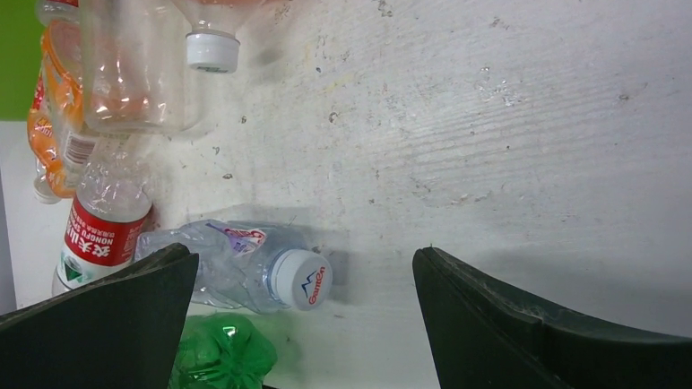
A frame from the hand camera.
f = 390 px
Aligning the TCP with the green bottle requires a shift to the left.
